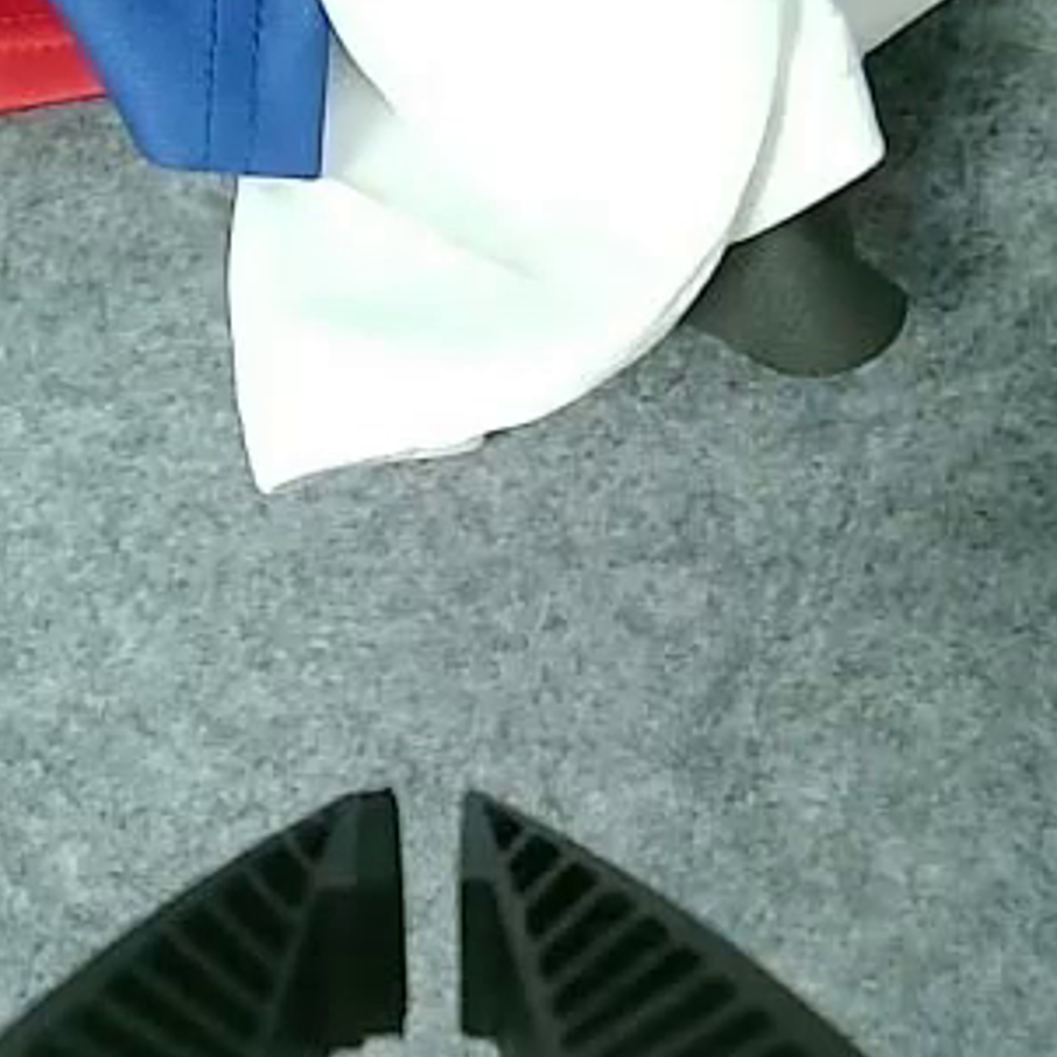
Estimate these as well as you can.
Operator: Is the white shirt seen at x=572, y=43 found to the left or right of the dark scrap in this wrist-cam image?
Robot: left
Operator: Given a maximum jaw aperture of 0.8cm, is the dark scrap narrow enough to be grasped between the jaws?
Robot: No.
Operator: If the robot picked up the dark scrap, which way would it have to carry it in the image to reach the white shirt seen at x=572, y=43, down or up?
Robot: up
